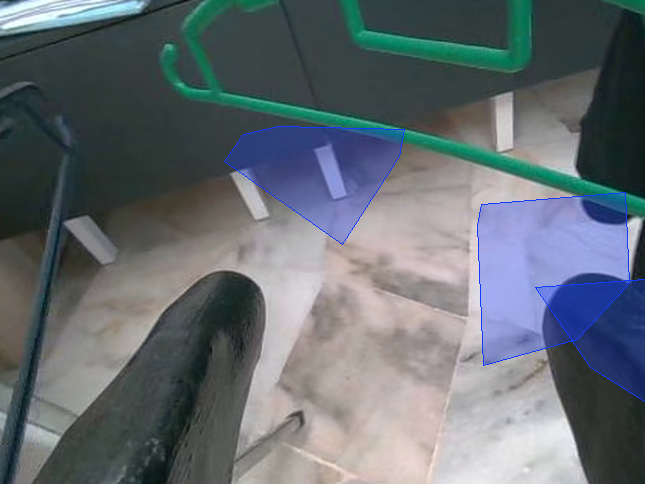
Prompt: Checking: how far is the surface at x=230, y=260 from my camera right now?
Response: 1172 mm

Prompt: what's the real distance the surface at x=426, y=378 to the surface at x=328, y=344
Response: 188 mm

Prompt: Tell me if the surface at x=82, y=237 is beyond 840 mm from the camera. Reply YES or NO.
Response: YES

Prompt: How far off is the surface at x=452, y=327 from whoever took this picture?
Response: 895 mm

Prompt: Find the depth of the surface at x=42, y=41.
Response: 841 mm

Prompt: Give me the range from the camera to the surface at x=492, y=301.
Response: 904 mm

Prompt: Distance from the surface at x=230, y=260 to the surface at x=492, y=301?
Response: 558 mm

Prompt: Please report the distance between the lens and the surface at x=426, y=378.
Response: 844 mm

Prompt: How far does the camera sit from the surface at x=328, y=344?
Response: 944 mm

